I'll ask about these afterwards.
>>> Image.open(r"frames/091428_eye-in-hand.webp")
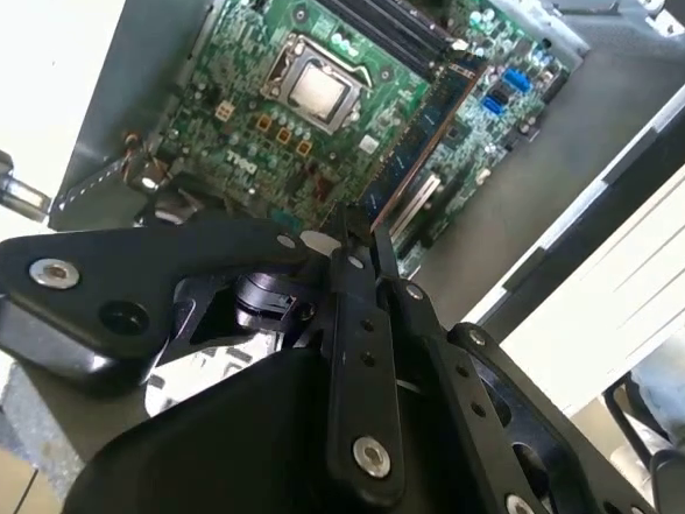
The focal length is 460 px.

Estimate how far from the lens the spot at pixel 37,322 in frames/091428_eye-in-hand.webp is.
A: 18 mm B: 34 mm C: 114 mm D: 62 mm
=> D
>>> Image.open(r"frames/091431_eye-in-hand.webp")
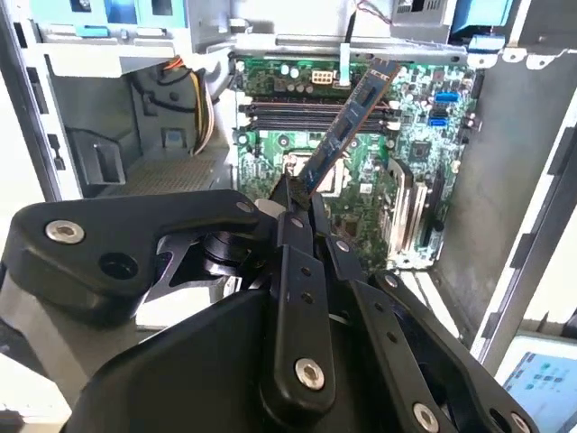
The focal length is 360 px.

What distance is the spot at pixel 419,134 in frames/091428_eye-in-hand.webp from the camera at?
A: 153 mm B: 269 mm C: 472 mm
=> A
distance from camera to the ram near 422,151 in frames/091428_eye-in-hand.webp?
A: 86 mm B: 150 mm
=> B
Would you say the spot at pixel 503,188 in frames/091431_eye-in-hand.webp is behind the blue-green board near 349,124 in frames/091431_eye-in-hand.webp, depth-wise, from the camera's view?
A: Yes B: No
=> A
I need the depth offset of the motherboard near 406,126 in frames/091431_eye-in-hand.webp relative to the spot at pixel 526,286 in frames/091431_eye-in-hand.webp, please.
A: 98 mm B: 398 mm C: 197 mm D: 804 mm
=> A
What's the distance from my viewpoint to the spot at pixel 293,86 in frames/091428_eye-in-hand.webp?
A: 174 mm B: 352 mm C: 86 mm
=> B
